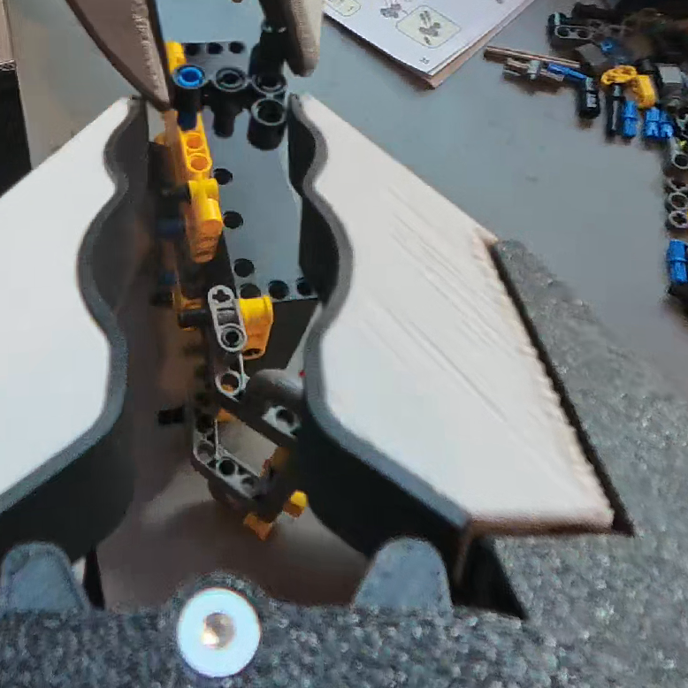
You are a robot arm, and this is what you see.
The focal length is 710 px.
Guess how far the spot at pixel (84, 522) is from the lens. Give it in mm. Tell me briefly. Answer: The depth is 74 mm.
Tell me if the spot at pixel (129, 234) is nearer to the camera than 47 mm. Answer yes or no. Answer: no
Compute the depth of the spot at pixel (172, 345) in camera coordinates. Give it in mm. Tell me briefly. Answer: Depth: 256 mm.
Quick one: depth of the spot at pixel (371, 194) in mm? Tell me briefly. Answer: Somewhere near 106 mm.
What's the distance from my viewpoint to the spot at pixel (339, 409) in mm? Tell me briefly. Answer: Close to 78 mm.
